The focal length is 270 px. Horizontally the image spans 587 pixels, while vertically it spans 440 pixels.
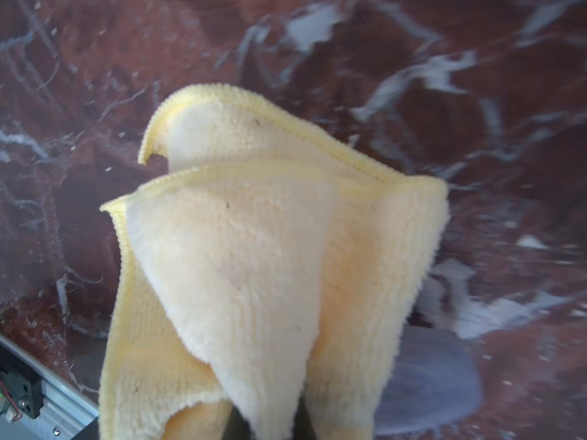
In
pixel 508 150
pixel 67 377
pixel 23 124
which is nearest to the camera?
pixel 508 150

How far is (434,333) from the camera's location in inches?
5.41

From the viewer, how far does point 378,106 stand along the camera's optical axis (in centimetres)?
11.6

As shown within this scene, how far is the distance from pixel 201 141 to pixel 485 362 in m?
0.156

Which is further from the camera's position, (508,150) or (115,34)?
(115,34)

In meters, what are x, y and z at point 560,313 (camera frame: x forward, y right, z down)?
(0.123, 0.109, 0.036)

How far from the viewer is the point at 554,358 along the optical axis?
0.129 metres

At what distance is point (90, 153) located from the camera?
0.164 m

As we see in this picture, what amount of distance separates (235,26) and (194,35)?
0.022 meters

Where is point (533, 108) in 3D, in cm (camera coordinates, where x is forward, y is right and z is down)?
(10.5, 8.4, -3.6)

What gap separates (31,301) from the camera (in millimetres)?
238

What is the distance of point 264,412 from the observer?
5.9 cm

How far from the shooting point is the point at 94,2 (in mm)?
133

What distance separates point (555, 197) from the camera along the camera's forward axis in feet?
0.365

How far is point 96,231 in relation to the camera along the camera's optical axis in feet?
0.603

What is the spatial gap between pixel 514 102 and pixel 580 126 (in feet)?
0.071

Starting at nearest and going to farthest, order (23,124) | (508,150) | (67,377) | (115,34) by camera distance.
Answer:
(508,150), (115,34), (23,124), (67,377)

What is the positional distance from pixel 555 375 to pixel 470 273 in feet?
0.185

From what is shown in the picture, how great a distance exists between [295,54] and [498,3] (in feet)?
0.230

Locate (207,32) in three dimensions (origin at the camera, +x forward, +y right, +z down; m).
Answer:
(0.124, -0.041, -0.082)

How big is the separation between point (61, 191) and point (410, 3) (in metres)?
0.231

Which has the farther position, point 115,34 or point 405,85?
point 115,34

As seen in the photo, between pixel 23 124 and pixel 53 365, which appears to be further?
pixel 53 365
